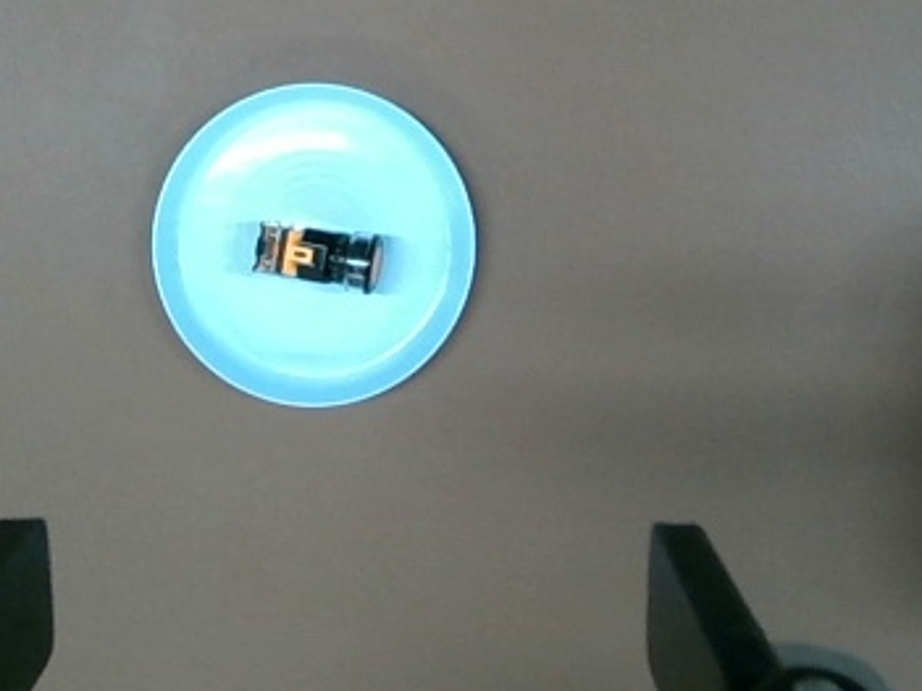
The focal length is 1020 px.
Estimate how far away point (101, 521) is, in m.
0.608
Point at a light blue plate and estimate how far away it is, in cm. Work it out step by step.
Location: (308, 156)
Edge pixels: (153, 245), (474, 245)
Span in the image = 474 - 153 = 321 px
Physical span: about 18.6 cm
Distance from the camera = focal length * physical span / span in the image = 1020 * 18.6 / 321 = 59.1 cm
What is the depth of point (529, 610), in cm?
59.9
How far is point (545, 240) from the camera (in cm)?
60.0
